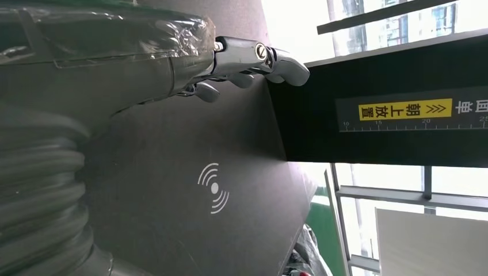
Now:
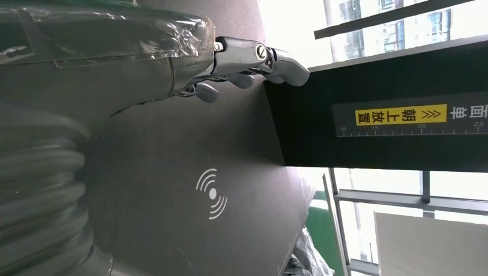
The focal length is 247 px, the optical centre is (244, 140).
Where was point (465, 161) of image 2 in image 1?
[470, 157]
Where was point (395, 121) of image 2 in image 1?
[398, 116]
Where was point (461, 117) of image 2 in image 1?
[467, 111]
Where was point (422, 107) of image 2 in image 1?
[427, 101]
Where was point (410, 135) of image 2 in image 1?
[413, 130]
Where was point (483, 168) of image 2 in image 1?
[487, 163]
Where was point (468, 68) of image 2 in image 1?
[475, 62]
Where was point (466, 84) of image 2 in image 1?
[473, 78]
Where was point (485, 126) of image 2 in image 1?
out of view
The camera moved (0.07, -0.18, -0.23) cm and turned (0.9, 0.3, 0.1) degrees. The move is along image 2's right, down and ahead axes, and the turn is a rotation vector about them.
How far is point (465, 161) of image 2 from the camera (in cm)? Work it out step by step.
In image 1: (470, 157)
Lens distortion: small
With the camera's turn undone = (470, 157) rotated by (-0.9, -0.3, -0.1) degrees = (468, 160)
Disparity in x = 468 - 465 = 3 px, too small to triangulate
Depth ~ 27.3 cm
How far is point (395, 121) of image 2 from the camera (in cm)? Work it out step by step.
In image 1: (398, 116)
Lens distortion: small
With the camera's turn undone = (398, 116) rotated by (-0.9, -0.3, -0.1) degrees = (396, 120)
Disparity in x = 396 - 395 = 1 px, too small to triangulate
Depth ~ 29.1 cm
